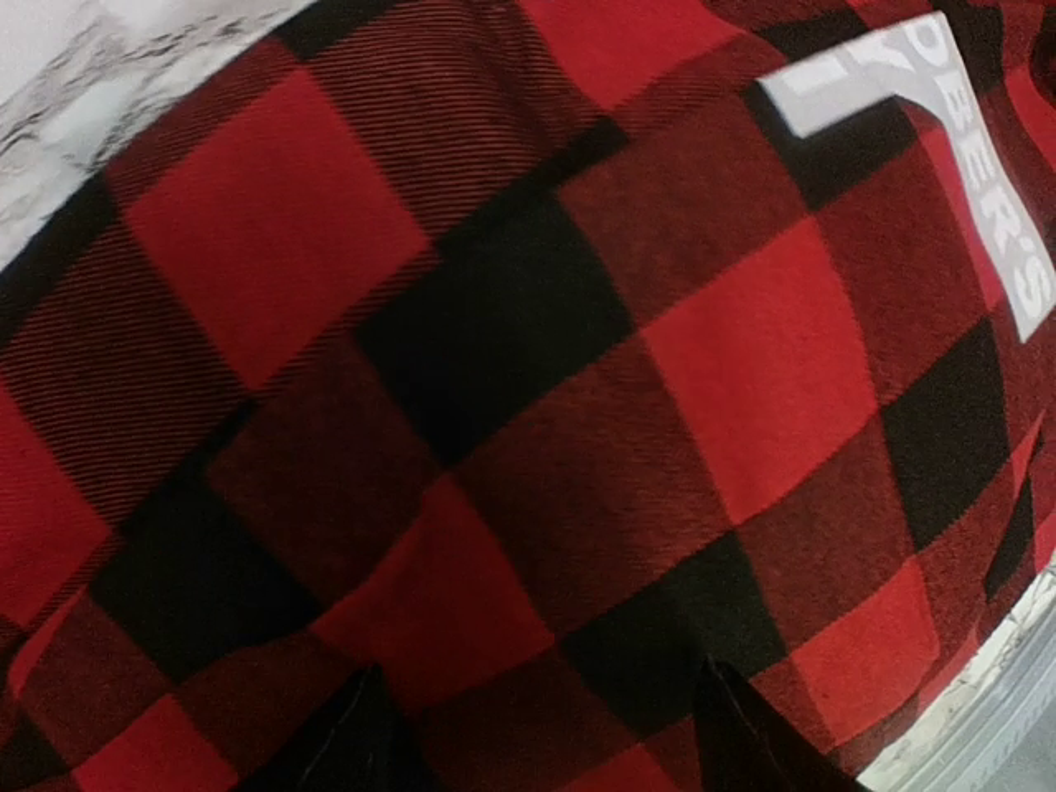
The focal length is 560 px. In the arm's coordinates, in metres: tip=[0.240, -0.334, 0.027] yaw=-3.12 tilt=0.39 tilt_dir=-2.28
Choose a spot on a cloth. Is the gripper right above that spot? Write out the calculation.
Cloth: at (471, 358)
Where the gripper would land: (540, 688)
Offset right in the picture ~ -0.009 m
Offset up in the picture ~ 0.061 m
Picture right, in the arm's axes = (cos(yaw), sin(yaw)) = (cos(-3.12), sin(-3.12)) = (-1.000, -0.022)
Picture up, in the arm's axes = (-sin(yaw), cos(yaw)) = (0.022, -1.000)
Move = offset right * picture right + offset up * picture up = -0.009 * (-1.000, -0.022) + 0.061 * (0.022, -1.000) = (0.010, -0.061) m
Goal = tip + move = (0.240, -0.334) + (0.010, -0.061) = (0.250, -0.395) m
Distance to move = sqrt(0.010**2 + (-0.061)**2) = 0.062 m
Lined up (within 0.02 m)? 0.062 >= 0.02, so no
